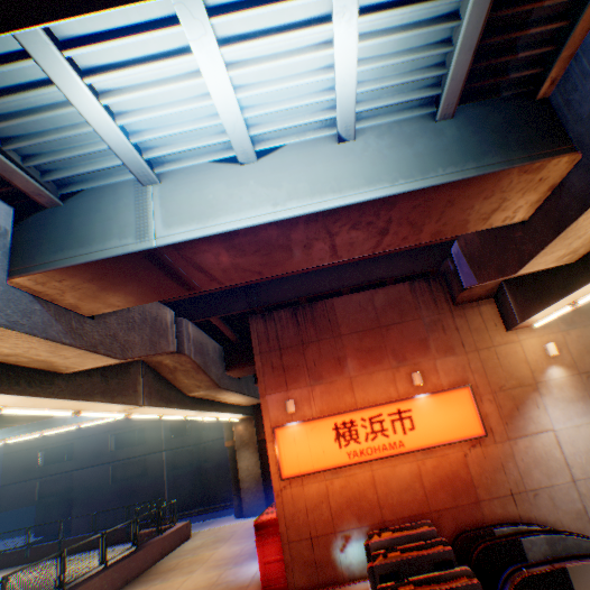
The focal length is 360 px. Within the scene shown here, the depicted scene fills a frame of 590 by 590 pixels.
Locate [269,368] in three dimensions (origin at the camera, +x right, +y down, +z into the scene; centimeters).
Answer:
(-86, 265, 1290)

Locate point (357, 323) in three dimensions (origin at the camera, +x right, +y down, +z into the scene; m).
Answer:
(2.32, 1.06, 12.99)

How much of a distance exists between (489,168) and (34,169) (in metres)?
7.52

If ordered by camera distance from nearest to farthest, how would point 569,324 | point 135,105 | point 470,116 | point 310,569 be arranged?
point 135,105, point 470,116, point 310,569, point 569,324

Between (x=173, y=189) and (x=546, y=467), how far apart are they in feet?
42.6

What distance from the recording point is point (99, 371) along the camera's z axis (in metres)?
10.3

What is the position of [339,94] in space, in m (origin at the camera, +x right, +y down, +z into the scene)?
(0.68, -2.99, 5.41)

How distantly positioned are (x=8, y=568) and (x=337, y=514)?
26.9 m

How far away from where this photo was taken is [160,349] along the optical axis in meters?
11.0

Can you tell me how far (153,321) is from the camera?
35.8 ft

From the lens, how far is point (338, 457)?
11.4 m

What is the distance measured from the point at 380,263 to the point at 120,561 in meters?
16.2

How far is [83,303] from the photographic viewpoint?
25.0 ft

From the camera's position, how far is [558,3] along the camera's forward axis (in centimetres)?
485

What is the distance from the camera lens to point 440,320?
12590 millimetres

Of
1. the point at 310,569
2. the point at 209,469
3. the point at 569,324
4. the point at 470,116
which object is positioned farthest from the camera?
the point at 209,469

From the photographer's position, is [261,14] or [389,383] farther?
[389,383]

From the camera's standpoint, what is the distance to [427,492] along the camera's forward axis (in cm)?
1083

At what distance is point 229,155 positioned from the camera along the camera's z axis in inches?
258

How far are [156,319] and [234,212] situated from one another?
6.27m

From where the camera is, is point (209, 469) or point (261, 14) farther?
point (209, 469)

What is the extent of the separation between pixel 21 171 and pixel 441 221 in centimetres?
720

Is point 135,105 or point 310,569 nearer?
point 135,105
